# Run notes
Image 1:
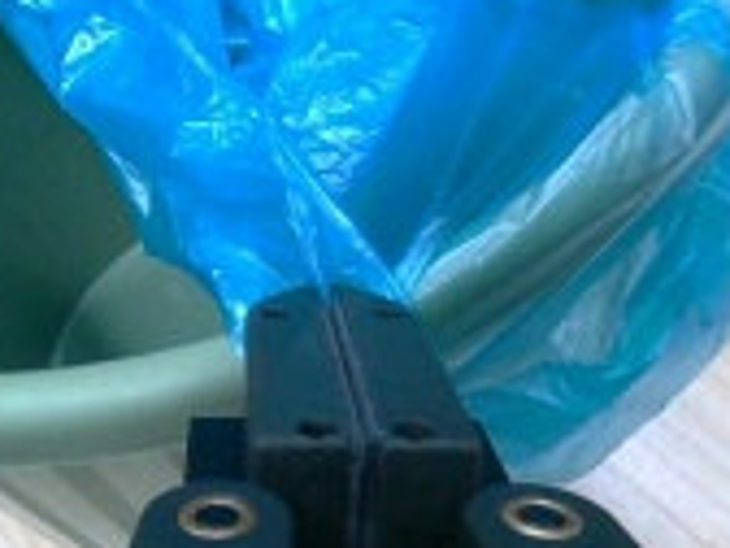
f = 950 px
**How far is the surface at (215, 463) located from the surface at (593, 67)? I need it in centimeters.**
8.1 centimeters.

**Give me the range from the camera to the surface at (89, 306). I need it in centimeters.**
27.2 centimeters.

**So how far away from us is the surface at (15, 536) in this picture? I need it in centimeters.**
30.2 centimeters.

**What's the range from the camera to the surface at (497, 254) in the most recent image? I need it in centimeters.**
10.8 centimeters.

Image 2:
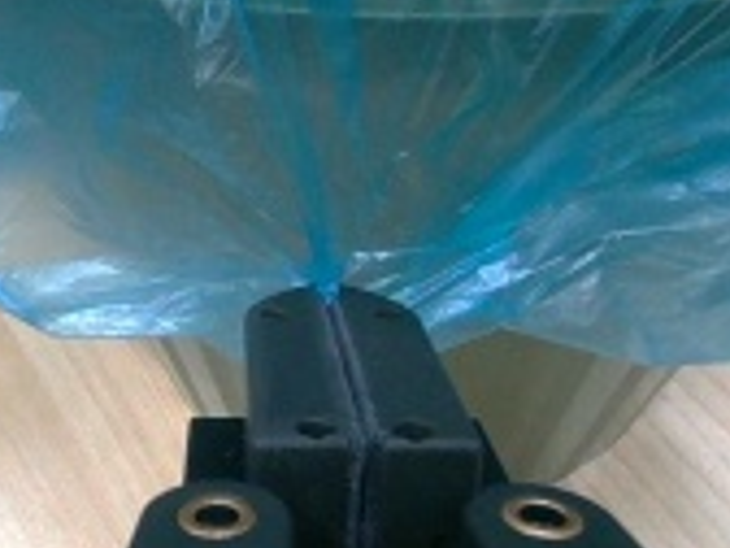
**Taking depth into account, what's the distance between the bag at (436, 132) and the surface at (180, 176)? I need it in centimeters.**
2.8 centimeters.

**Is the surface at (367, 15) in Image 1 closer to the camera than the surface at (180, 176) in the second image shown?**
No.

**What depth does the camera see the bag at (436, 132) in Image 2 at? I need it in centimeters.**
10.4 centimeters.

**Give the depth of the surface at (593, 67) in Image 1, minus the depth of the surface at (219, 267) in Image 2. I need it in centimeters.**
2.3 centimeters.

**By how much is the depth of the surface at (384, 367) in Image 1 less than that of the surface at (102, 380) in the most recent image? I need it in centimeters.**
19.4 centimeters.

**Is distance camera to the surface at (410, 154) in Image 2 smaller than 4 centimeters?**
No.

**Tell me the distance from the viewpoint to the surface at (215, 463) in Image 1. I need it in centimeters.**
8.7 centimeters.

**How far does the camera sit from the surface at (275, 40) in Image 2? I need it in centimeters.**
9.5 centimeters.

